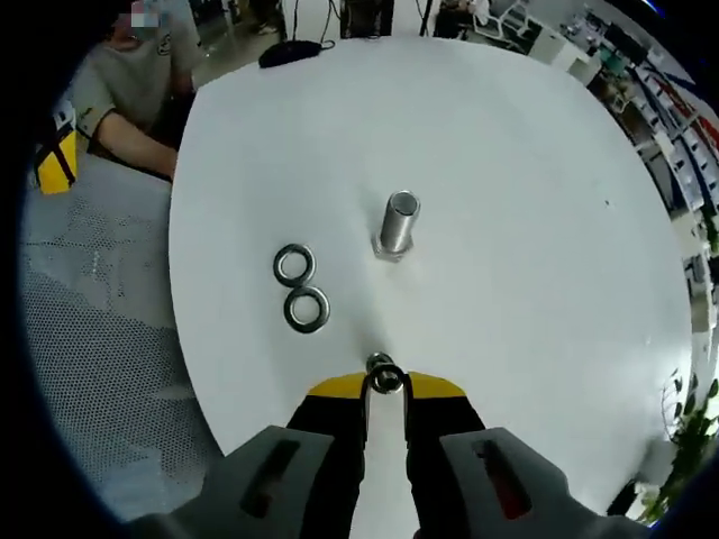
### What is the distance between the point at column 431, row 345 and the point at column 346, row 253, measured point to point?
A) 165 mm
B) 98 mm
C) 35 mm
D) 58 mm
B

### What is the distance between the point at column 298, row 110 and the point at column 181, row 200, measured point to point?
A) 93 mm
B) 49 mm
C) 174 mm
C

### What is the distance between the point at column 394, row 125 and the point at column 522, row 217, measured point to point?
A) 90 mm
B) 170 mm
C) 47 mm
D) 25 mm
B

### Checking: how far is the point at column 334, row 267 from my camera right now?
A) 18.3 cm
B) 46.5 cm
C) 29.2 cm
A

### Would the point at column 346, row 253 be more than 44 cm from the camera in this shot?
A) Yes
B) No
B

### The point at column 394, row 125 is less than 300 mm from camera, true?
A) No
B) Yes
B

